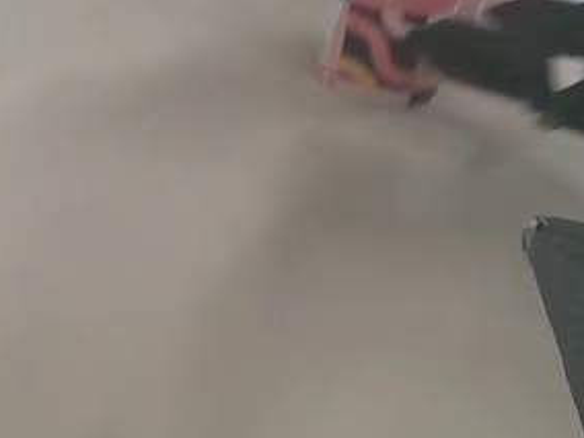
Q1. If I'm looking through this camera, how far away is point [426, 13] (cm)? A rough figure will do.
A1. Its depth is about 44 centimeters.

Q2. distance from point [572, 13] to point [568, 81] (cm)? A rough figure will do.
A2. Best guess: 3 centimeters.

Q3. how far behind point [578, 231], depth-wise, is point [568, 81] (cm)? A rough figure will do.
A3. by 29 centimeters

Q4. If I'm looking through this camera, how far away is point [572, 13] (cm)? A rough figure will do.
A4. Estimated at 39 centimeters.

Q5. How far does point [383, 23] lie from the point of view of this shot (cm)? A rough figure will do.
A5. Maybe 45 centimeters.

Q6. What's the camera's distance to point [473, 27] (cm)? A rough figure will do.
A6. Somewhere near 42 centimeters.

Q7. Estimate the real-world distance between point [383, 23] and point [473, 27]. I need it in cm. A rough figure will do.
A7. That's roughly 5 centimeters.

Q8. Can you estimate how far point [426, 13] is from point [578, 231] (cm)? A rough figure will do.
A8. Around 36 centimeters, point to point.

